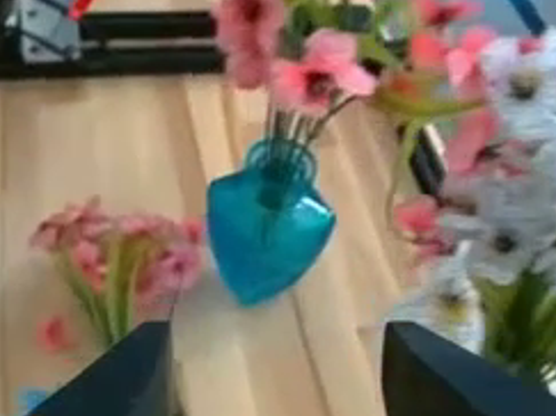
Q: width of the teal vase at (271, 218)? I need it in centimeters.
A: 8.5
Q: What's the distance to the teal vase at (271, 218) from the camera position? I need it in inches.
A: 19.2
